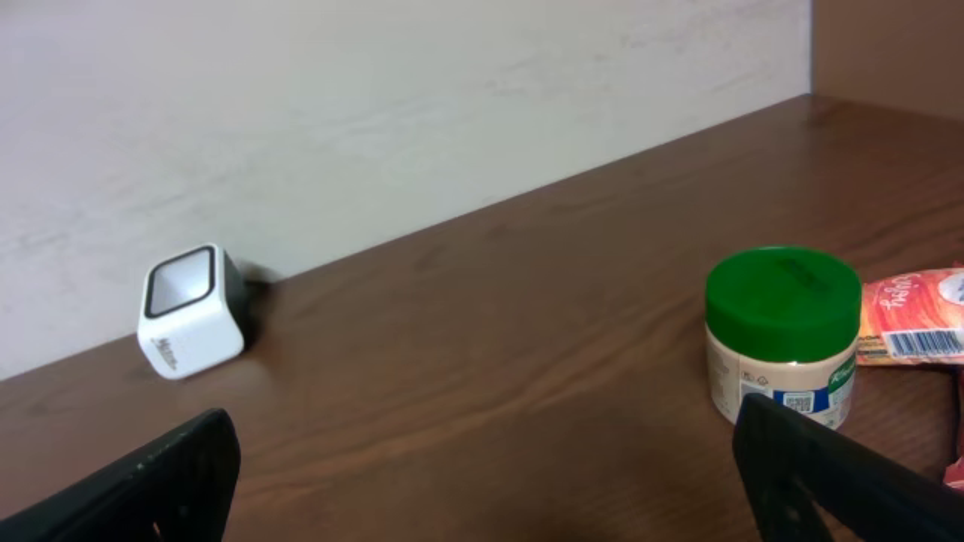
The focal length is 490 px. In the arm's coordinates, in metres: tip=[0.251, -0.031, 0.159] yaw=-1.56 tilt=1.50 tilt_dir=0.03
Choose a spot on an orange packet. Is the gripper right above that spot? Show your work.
Orange packet: at (912, 315)
Going straight down, the gripper lands: below the picture
Error right in the picture ≈ 0.197 m
Error up in the picture ≈ 0.145 m
Picture right, in the arm's axes = (cos(yaw), sin(yaw)) = (cos(-1.56), sin(-1.56)) = (0.011, -1.000)
Picture up, in the arm's axes = (-sin(yaw), cos(yaw)) = (1.000, 0.011)
Move = error right × picture right + error up × picture up = 0.197 × (0.011, -1.000) + 0.145 × (1.000, 0.011) = (0.147, -0.195) m
New position = tip + move = (0.251, -0.031) + (0.147, -0.195) = (0.398, -0.226) m
Distance to move = √(0.147² + (-0.195)²) = 0.244 m
Lined up (within 0.02 m)? 0.244 ≥ 0.02, so no
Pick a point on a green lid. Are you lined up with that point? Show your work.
Green lid: at (780, 288)
Going straight down, the gripper lands: below the picture
Error right in the picture ≈ 0.125 m
Error up in the picture ≈ 0.134 m
Picture right, in the arm's axes = (cos(yaw), sin(yaw)) = (cos(-1.56), sin(-1.56)) = (0.011, -1.000)
Picture up, in the arm's axes = (-sin(yaw), cos(yaw)) = (1.000, 0.011)
Move = error right × picture right + error up × picture up = 0.125 × (0.011, -1.000) + 0.134 × (1.000, 0.011) = (0.135, -0.124) m
New position = tip + move = (0.251, -0.031) + (0.135, -0.124) = (0.386, -0.155) m
Distance to move = √(0.135² + (-0.124)²) = 0.183 m
Lined up (within 0.02 m)? 0.183 ≥ 0.02, so no
